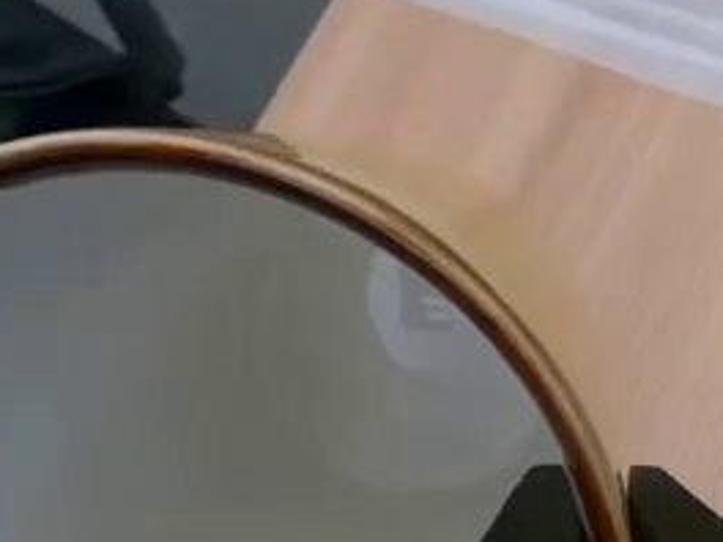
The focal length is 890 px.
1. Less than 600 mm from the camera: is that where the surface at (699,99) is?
yes
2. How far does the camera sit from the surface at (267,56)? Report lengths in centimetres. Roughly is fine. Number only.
135
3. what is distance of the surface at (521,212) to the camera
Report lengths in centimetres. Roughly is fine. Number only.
28
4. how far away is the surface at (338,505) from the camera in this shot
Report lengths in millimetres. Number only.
145
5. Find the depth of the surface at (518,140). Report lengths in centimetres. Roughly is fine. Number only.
29
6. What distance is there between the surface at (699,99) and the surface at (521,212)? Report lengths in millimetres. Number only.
70
